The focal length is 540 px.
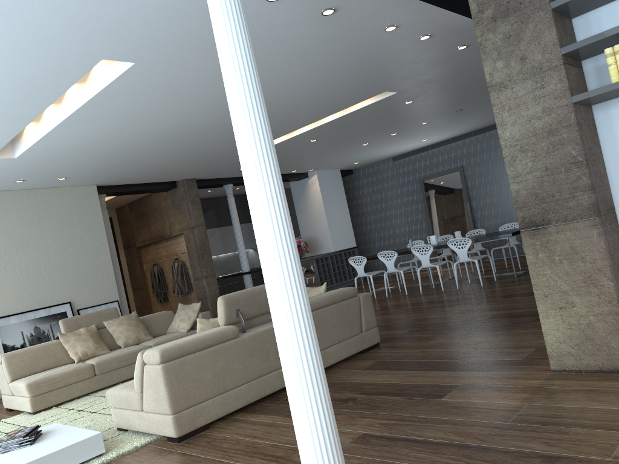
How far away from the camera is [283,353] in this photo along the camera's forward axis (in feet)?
7.55

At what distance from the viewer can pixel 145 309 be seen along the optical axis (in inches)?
477

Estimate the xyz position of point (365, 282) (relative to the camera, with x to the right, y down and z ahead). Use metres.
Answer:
(1.42, 1.28, 13.61)

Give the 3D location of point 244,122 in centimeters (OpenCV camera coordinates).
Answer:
(-28, -47, 231)

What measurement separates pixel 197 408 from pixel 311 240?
32.1 ft

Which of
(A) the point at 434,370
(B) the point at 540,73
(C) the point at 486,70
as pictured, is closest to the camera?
(B) the point at 540,73

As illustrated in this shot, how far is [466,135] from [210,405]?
10.1 meters

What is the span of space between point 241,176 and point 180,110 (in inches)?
221

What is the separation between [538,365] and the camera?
3933mm

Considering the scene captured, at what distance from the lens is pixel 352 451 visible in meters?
3.08

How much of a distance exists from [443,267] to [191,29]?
10.1m

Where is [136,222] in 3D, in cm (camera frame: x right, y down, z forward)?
(-385, -21, 1191)

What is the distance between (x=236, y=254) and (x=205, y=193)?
7.92ft

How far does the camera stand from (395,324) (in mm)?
6802

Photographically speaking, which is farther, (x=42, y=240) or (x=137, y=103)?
(x=42, y=240)

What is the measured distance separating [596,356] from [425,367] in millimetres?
1402

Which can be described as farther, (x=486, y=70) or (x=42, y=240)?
(x=42, y=240)

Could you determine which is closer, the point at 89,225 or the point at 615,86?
the point at 615,86

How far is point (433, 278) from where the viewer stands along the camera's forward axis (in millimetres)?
11095

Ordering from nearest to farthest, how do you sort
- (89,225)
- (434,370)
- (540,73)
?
(540,73), (434,370), (89,225)

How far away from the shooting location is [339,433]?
3.41 metres

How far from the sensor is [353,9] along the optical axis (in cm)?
432

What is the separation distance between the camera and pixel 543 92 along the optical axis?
3.50 m
